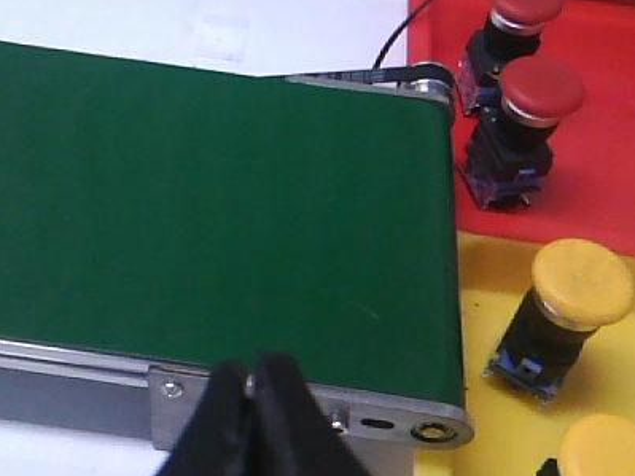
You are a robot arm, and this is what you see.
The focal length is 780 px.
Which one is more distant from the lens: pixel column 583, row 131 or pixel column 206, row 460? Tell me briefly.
Pixel column 583, row 131 sits farther back.

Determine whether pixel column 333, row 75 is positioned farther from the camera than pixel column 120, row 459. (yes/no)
Yes.

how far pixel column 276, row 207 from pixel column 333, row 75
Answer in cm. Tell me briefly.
Around 9.7 cm, point to point.

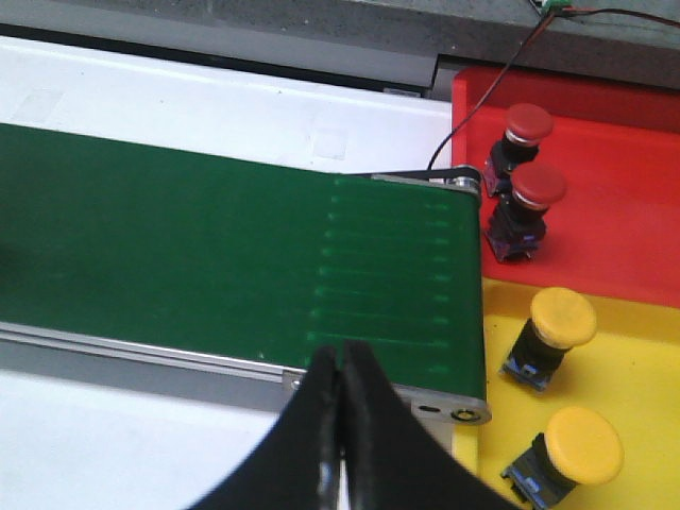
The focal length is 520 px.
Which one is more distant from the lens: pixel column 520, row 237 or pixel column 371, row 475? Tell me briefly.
Pixel column 520, row 237 sits farther back.

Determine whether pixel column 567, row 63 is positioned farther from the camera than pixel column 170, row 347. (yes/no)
Yes.

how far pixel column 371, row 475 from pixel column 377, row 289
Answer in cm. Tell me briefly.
Around 25.0 cm, point to point.

